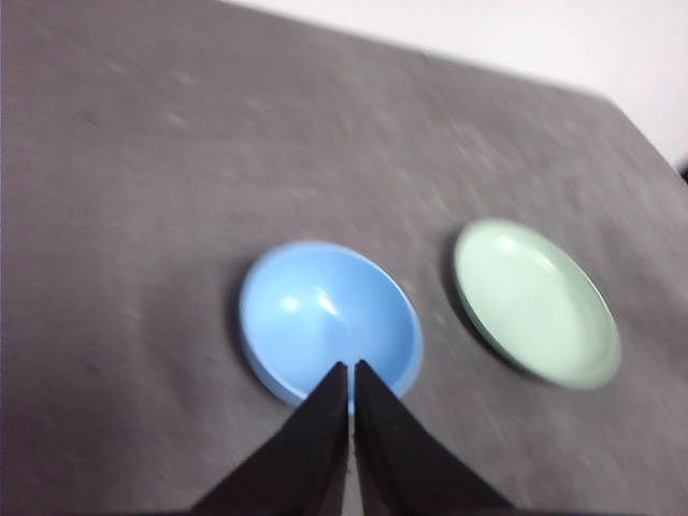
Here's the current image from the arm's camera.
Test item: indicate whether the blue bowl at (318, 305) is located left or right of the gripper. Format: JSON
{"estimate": "left"}
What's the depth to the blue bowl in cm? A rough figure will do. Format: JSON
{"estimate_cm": 40}
